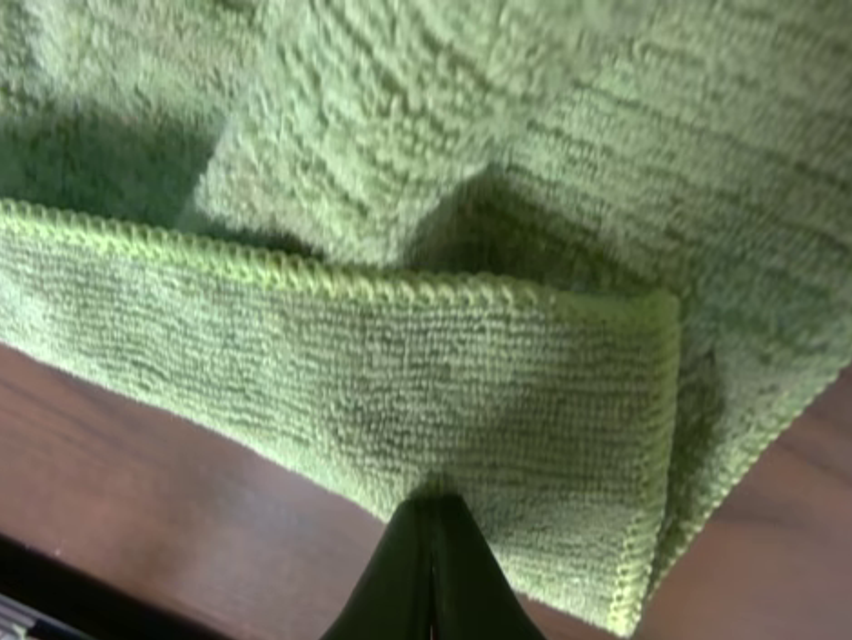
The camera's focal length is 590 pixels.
Compute the distance between the fingertips and the cloth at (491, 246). [inches]
Answer: 1.9 inches
